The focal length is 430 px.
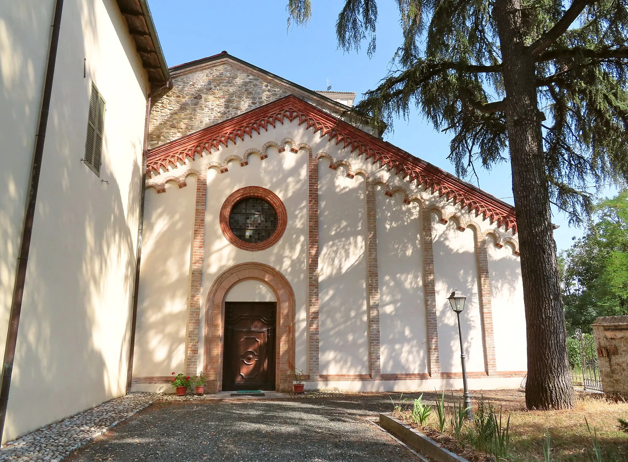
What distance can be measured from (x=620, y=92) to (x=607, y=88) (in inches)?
12.2

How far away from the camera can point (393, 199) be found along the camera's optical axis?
11.8 meters

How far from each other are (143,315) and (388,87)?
7.87 m

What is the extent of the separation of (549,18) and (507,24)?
1.66 metres

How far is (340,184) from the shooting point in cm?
1177

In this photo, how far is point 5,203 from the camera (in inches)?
200

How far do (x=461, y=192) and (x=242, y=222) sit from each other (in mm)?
5997

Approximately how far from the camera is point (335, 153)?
39.2ft

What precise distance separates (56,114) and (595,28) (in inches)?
388

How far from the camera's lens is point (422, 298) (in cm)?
1121

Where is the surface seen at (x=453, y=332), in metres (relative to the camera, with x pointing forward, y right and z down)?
(11.04, 3.55, 2.59)

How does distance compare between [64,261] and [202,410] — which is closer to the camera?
[64,261]

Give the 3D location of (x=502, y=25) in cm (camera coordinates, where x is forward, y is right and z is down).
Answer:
(889, 387, -420)

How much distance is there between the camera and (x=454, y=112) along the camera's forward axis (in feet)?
33.8

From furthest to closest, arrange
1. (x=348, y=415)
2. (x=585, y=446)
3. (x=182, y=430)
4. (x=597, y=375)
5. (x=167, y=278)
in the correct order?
(x=597, y=375) > (x=167, y=278) > (x=348, y=415) > (x=182, y=430) > (x=585, y=446)

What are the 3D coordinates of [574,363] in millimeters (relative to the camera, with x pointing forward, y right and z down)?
(16609, 9994, 5065)

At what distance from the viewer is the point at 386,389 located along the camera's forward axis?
10.6 m

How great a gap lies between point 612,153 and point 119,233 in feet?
36.1

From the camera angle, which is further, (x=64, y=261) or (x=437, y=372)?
(x=437, y=372)

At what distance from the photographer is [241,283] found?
432 inches

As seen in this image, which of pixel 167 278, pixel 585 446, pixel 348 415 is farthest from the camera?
pixel 167 278

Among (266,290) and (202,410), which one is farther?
(266,290)

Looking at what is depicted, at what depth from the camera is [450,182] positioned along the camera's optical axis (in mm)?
11867
